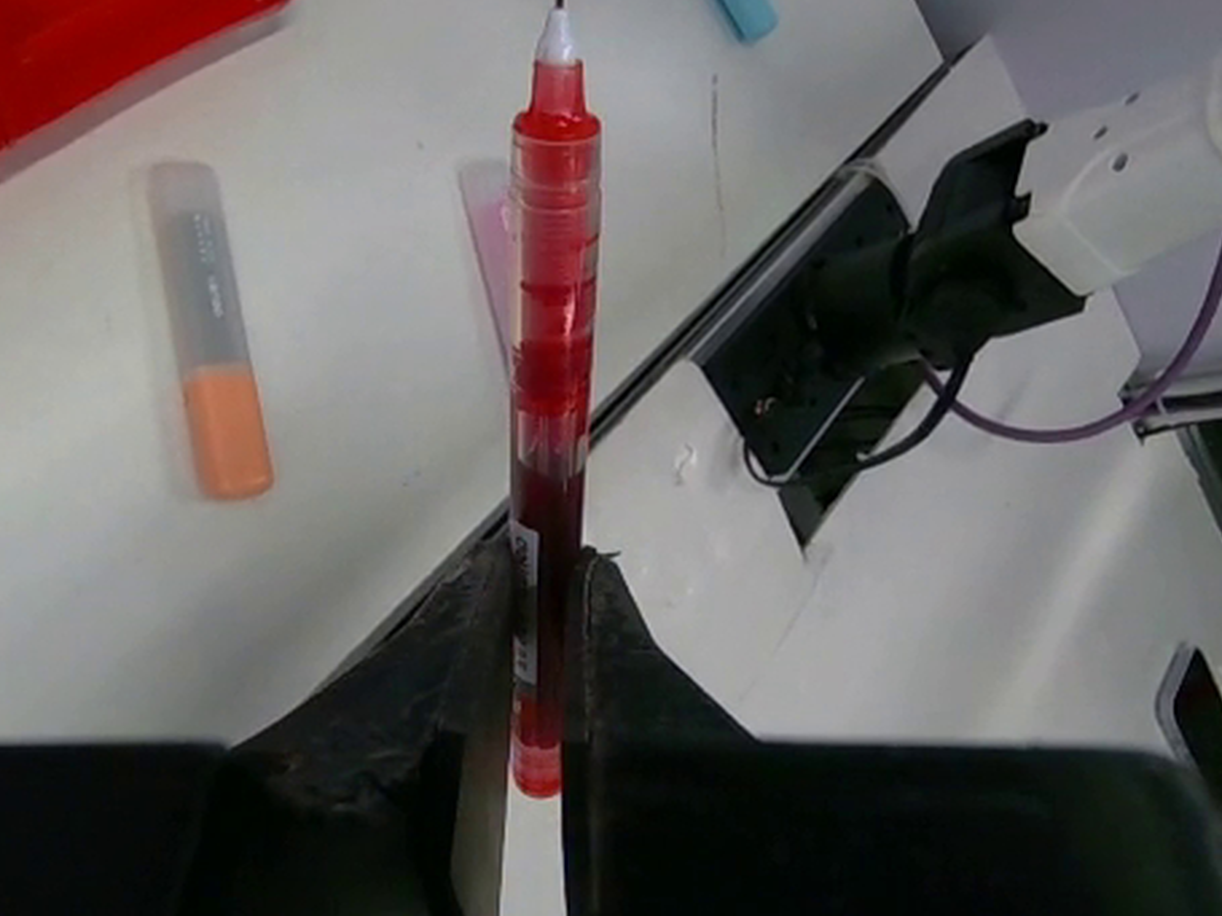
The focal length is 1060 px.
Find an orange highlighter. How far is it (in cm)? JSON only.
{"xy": [224, 412], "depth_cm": 35.8}
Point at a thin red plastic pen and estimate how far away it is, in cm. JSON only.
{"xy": [551, 192], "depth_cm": 10.8}
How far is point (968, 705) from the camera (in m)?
0.620
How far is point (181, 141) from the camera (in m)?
0.373
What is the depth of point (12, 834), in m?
0.032
